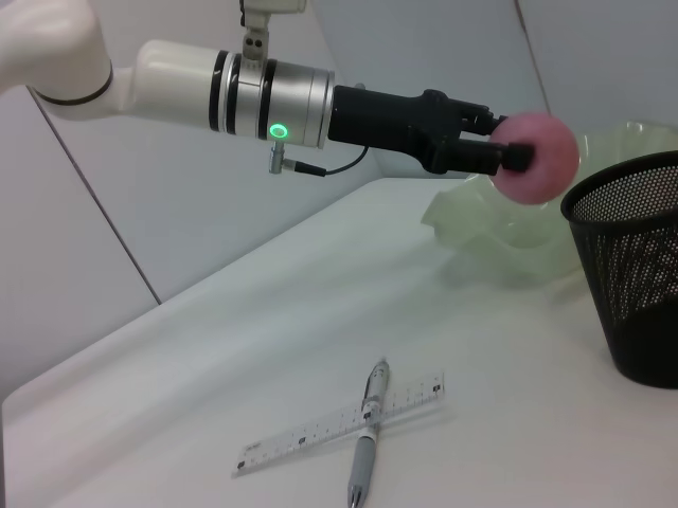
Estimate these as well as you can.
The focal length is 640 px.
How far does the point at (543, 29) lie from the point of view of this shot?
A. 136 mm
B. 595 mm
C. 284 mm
B
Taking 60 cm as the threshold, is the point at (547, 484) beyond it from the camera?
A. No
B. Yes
A
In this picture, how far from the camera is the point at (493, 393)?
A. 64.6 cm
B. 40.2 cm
B
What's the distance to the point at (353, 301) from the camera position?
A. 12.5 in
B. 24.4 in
B
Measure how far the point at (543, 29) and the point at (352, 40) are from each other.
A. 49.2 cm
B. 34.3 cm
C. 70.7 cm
B
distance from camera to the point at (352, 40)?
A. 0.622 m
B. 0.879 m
B
